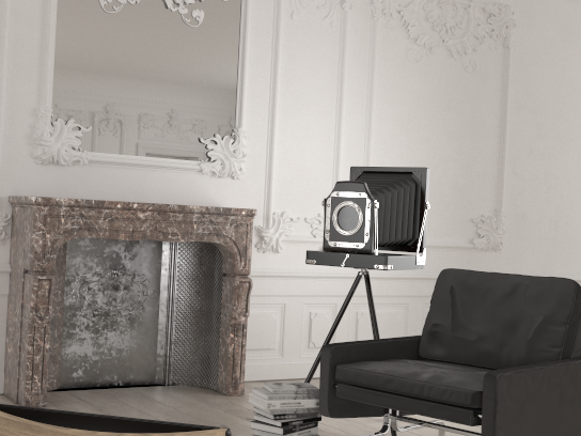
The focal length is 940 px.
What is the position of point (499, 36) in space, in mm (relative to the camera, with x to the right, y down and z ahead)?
(1772, -1538, 8056)

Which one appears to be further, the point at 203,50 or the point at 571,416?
the point at 203,50

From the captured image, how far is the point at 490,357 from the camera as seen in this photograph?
4710 millimetres

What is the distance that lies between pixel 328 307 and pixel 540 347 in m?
2.77

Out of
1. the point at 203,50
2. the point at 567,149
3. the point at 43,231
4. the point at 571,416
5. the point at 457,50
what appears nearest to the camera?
the point at 571,416

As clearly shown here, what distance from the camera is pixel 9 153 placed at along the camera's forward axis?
5854 millimetres

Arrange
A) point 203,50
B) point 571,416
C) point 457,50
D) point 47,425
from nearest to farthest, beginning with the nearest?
point 47,425 → point 571,416 → point 203,50 → point 457,50

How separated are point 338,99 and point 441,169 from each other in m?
1.16

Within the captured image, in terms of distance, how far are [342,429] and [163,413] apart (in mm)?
1060

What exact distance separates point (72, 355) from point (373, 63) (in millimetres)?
3160

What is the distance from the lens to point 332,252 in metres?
5.24

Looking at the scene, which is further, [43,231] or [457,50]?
[457,50]

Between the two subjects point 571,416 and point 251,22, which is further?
point 251,22

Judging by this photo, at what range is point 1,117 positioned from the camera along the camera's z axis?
5.79m

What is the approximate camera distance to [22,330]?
5591mm

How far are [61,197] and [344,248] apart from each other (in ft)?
6.49

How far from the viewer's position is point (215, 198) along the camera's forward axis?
6637 millimetres

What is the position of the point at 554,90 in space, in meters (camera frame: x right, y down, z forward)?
(2.34, -1.13, 8.43)

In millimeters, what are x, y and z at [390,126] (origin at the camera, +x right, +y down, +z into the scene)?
(785, -719, 7451)

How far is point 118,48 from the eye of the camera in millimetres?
6224

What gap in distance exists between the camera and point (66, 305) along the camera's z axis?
6188 mm

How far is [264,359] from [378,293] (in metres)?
1.12

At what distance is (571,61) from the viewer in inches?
336
